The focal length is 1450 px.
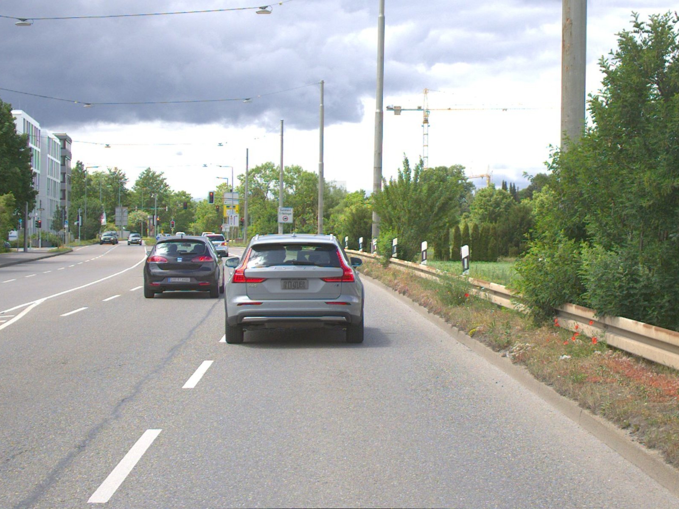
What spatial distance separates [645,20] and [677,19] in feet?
0.99

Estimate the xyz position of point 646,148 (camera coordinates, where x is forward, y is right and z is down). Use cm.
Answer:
(1386, 292, -100)

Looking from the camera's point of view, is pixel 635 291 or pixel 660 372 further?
pixel 635 291

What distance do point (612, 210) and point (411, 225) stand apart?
1103 inches

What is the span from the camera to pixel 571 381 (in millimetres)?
12831

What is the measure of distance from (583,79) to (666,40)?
155 inches

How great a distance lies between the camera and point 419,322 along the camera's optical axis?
81.7ft

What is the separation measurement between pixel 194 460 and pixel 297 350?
8.93 m

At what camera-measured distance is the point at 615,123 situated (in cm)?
1379

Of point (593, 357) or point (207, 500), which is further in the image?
point (593, 357)

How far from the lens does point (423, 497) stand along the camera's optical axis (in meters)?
8.49

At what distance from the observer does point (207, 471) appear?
9.27 metres

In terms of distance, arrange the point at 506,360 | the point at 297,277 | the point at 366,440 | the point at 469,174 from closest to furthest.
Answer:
the point at 366,440, the point at 506,360, the point at 297,277, the point at 469,174

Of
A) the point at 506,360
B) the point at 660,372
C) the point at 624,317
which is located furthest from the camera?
the point at 506,360

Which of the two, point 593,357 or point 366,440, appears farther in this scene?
point 593,357

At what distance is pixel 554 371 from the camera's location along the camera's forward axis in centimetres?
1373

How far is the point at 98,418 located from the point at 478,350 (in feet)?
25.5

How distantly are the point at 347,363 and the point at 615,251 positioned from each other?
146 inches

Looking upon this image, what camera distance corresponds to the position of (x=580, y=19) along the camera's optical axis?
1747 cm

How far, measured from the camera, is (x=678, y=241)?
1397 centimetres

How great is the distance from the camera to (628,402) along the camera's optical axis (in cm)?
1103

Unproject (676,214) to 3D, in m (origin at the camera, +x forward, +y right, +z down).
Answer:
(13.70, 3.17, -0.37)

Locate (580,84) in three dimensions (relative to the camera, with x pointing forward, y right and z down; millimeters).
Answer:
(17475, 2899, -2034)
